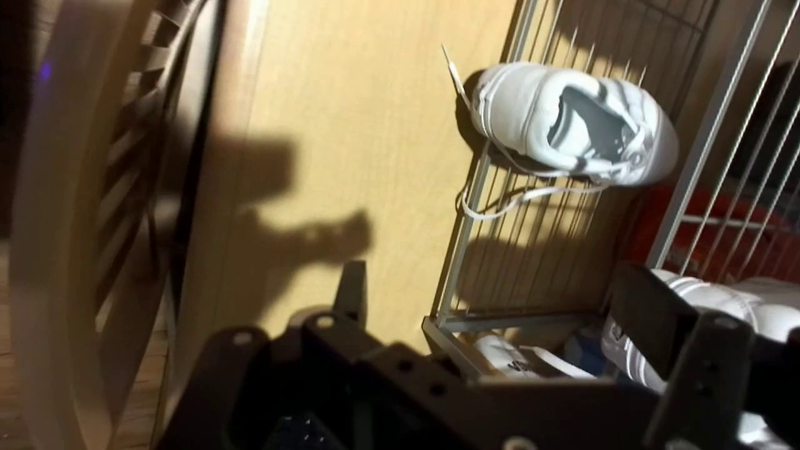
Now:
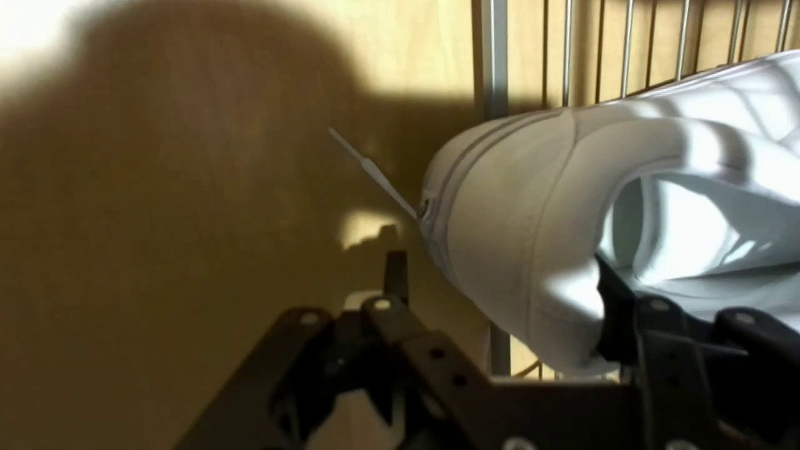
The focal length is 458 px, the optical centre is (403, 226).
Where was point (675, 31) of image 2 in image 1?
[582, 61]
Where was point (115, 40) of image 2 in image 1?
out of view
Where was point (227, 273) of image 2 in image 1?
[373, 95]
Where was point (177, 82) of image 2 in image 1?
out of view
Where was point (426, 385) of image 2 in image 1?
on the gripper
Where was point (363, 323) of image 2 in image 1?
on the gripper
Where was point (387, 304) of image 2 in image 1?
on the gripper
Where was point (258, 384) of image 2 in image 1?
on the gripper
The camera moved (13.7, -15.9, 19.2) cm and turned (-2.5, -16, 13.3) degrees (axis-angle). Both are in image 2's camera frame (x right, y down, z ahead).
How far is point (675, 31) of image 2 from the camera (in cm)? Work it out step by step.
Same point in image 1: (582, 61)
Lens distortion: small
Without the rotation = (582, 61) rotated by (2.5, 16, -13.3) degrees = (700, -50)
Disparity in y = -50 − 31 = -81 px
Pixels from centre = -50 − 226 = -276 px
Depth = (focal length × move down − pixels from centre × move ahead) / disparity = (458 × (-15.9) − (-276) × 19.2) / (-81) = (-7282.2 − (-5299.2)) / (-81) = -1983 / (-81) = 24.5 cm
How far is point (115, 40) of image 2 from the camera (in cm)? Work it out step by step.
Same point in image 1: out of view, so can't triangulate
Estimated depth ≈ 16.9 cm
